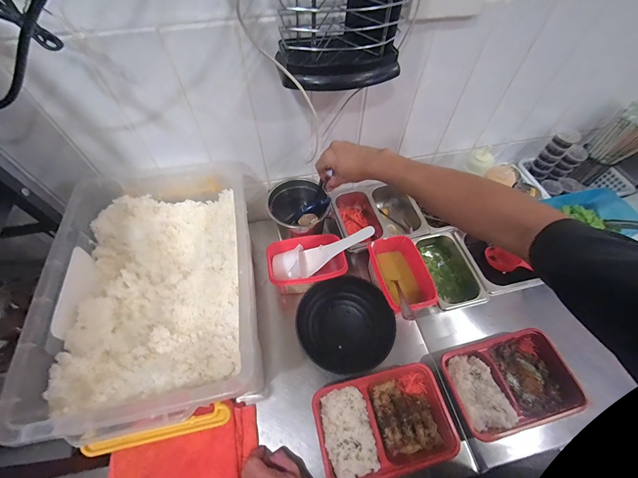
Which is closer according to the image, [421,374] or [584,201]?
[421,374]

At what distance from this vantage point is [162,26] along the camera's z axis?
1.234 feet

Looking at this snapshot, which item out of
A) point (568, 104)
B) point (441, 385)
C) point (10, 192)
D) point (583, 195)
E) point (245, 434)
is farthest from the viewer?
point (568, 104)

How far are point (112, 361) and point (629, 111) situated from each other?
116.0 cm

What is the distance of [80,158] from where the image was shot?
499 mm

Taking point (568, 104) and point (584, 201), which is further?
point (568, 104)

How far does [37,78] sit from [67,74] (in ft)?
0.132

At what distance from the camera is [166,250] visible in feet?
1.812

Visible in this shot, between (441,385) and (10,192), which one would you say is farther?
(441,385)

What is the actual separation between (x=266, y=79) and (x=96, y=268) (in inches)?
17.14

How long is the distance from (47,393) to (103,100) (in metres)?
0.415

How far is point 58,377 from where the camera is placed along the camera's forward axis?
1.233ft

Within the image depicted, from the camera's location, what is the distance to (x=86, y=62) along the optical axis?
1.279 ft

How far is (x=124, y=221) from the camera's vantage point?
0.527 m

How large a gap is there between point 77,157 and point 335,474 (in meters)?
0.679

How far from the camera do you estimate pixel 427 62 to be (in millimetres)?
505

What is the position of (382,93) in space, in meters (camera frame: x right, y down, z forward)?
(0.117, -0.266, 0.521)

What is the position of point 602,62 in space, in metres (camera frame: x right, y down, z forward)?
(0.664, -0.414, 0.665)

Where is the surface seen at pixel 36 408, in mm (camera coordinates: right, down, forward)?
(-347, 208, 348)

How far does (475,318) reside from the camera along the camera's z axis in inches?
24.04

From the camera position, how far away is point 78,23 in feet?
1.162

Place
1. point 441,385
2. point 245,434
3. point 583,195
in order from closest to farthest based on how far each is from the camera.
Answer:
point 245,434 → point 441,385 → point 583,195

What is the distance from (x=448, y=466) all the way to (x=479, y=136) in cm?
68.2
